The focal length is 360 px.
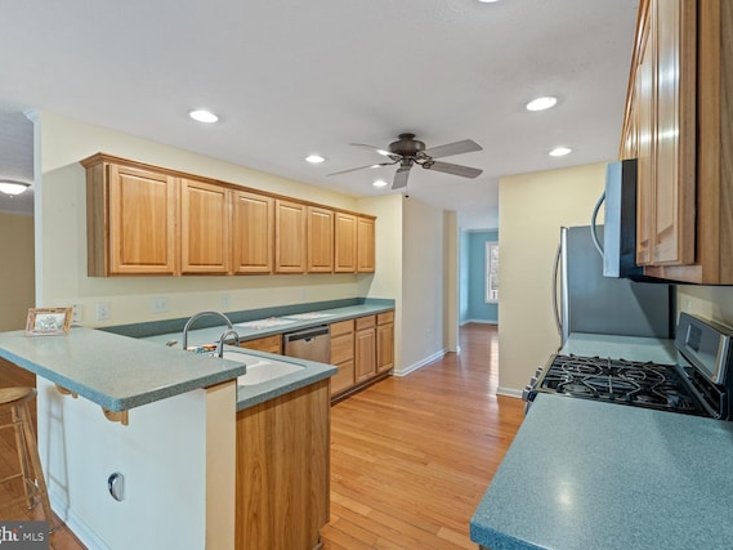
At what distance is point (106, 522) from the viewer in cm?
173

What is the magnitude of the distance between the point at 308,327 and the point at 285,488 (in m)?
1.88

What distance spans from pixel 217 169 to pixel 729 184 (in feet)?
11.3

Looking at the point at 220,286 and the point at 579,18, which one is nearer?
the point at 579,18

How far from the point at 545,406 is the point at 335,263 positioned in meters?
3.17

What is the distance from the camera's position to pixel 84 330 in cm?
217

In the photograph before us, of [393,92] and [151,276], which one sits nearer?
[393,92]

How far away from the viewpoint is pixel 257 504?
4.81 feet

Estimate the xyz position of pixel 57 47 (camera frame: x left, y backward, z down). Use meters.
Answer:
(1.37, -1.62, -1.01)

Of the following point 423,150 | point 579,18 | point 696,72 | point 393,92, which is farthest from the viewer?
point 423,150

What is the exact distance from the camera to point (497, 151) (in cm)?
297

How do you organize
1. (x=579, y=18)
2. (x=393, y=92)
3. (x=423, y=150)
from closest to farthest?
(x=579, y=18) → (x=393, y=92) → (x=423, y=150)

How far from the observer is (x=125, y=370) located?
1.29 m

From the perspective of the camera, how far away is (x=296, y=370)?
71.1 inches

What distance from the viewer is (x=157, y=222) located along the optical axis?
2.55 meters

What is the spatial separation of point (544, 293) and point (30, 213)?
801cm

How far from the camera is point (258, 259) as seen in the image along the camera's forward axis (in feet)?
10.8

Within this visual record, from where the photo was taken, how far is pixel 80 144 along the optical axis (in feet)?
7.95

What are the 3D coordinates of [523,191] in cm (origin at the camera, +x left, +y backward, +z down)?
(-164, -373, -87)

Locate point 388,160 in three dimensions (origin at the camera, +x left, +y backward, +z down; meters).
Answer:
(-0.20, -3.25, -1.03)

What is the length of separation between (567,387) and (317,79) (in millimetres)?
1866

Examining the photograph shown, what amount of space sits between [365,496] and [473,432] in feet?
4.15

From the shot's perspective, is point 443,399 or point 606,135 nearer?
point 606,135
